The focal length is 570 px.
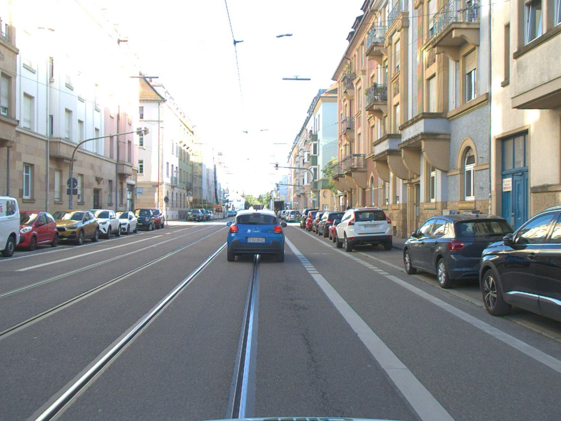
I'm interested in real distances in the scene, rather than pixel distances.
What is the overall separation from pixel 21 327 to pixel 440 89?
19719mm

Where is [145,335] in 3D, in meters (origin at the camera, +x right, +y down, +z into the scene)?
(-1.64, 1.45, 6.90)

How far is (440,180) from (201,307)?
1662 cm

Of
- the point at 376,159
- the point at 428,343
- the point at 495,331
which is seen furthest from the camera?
the point at 376,159

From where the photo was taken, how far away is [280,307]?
8.92 meters

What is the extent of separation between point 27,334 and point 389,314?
197 inches

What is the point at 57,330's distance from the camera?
7.31 m

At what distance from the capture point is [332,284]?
11.8 metres

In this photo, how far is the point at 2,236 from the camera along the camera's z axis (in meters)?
18.4

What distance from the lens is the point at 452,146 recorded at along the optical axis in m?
22.6

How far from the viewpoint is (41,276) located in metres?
13.1

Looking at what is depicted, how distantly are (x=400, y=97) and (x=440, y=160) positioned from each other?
788cm

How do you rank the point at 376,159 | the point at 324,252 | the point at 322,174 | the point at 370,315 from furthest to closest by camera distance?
the point at 322,174 > the point at 376,159 > the point at 324,252 > the point at 370,315

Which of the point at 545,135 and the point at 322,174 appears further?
the point at 322,174

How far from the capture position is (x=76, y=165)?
3782cm

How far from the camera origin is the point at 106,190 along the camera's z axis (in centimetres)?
4491

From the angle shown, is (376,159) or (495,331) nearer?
(495,331)

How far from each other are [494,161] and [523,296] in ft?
38.2

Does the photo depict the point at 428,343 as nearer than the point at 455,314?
Yes

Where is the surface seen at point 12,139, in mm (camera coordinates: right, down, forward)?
(-12508, -3167, 26394)

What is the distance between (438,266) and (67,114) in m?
28.9

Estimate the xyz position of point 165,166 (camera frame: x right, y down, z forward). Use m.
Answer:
(-14.72, -5.38, 72.30)

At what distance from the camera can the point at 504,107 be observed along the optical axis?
1783cm
